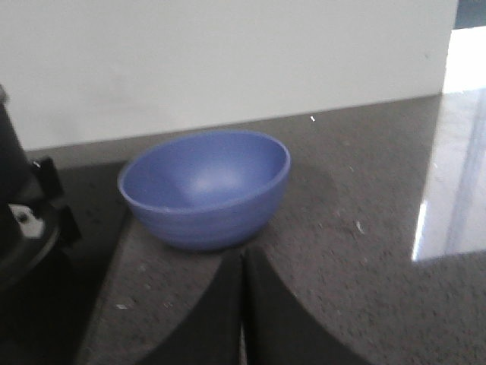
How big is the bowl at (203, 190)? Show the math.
Actual span ≈ 13.2 cm
Edges: (132, 209), (289, 170)
Span in the image = √((289 - 132)² + (209 - 170)²) = 162 px
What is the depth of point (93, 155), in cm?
54.3
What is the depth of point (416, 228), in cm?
33.2
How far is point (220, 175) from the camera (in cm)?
40.5
